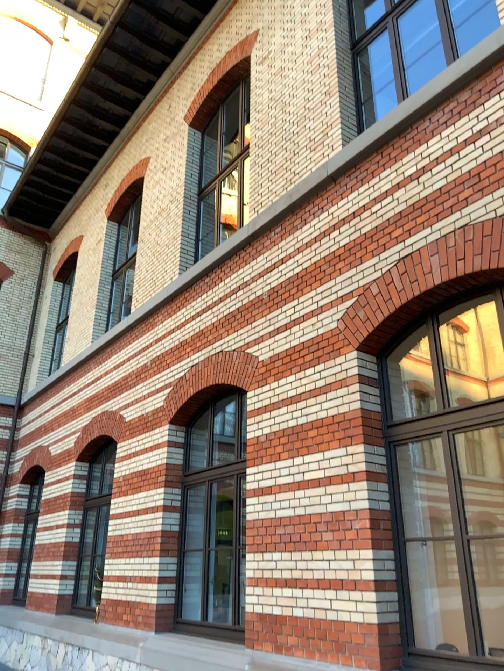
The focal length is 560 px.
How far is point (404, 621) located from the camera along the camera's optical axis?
13.0 feet

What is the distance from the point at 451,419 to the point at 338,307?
140cm

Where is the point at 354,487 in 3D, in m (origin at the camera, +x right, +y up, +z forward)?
(0.81, -1.25, 4.36)

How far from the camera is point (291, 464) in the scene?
16.0 feet

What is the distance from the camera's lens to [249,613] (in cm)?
489

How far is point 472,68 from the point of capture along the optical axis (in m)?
4.34

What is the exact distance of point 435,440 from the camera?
13.7 ft

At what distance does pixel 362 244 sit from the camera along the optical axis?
4.90 m

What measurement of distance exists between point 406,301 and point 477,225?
30.1 inches

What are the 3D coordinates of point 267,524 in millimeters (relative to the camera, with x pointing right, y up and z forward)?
(151, -1755, 4984)

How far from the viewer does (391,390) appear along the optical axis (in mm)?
4633

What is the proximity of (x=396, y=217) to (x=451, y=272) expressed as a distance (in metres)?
0.81

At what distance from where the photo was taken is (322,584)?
433cm

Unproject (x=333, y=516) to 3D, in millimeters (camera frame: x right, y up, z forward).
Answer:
(654, -1493, 4418)

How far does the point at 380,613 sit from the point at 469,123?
372 centimetres

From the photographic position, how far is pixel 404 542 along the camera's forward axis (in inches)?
162
